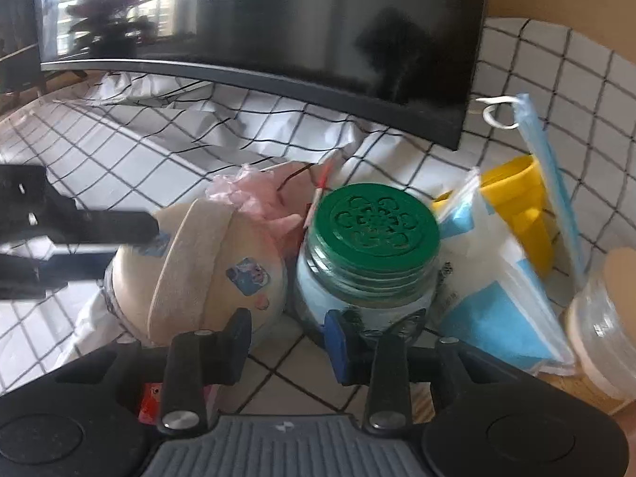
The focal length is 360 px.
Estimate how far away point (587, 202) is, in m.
0.206
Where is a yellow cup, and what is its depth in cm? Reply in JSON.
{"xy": [514, 186], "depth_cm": 18.0}
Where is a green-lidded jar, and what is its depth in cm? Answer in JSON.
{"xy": [368, 255], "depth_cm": 14.6}
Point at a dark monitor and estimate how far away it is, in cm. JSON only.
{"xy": [357, 15], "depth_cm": 19.5}
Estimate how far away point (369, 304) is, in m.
0.151
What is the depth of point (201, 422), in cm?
6.0
